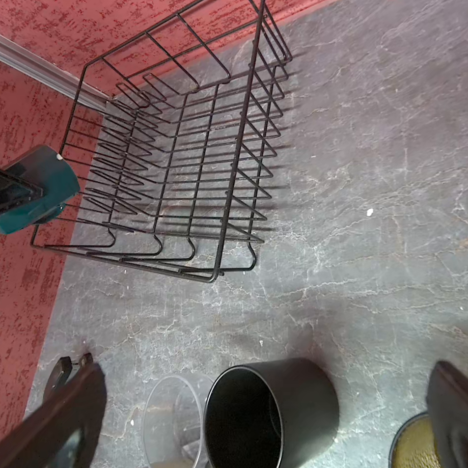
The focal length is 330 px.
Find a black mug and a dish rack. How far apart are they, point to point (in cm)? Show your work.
Black mug: pixel (259, 412), depth: about 32.9 cm
Dish rack: pixel (167, 148), depth: about 59.5 cm
Offset across the image: about 32.7 cm
Depth offset = 59.5 - 32.9 = 26.6 cm
Total distance = sqrt(offset across the image^2 + depth offset^2) = sqrt(32.7^2 + 26.6^2) = 42.2 cm
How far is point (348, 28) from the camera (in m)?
0.43
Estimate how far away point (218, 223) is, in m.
0.47
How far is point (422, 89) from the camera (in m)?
0.35
